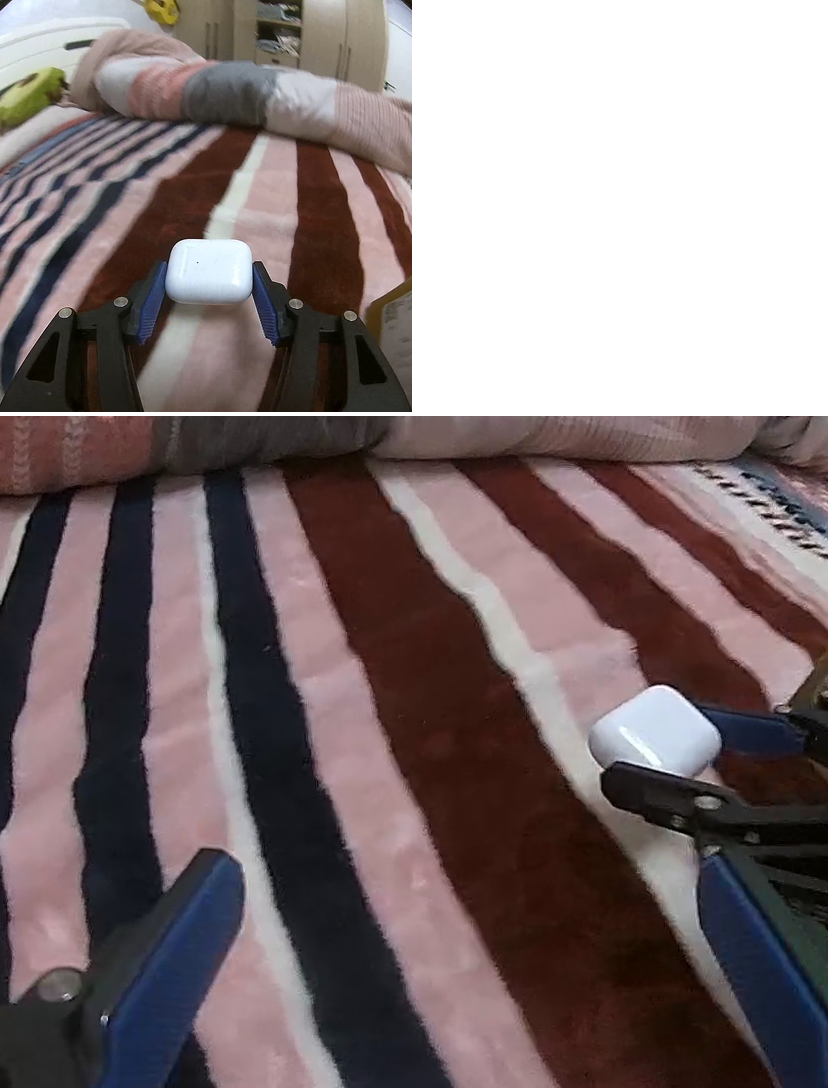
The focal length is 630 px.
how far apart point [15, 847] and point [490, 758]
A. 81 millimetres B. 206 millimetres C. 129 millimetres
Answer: B. 206 millimetres
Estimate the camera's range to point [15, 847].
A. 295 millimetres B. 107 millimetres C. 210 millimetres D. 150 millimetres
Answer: C. 210 millimetres
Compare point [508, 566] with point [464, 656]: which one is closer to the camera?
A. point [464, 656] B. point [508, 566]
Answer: A. point [464, 656]
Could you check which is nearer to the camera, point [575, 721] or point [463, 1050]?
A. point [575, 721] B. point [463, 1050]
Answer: B. point [463, 1050]
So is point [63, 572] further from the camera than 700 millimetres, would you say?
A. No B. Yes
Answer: A. No
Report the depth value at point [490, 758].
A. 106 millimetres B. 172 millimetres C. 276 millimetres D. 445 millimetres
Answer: C. 276 millimetres
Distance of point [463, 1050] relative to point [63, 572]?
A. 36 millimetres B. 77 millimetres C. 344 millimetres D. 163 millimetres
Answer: C. 344 millimetres
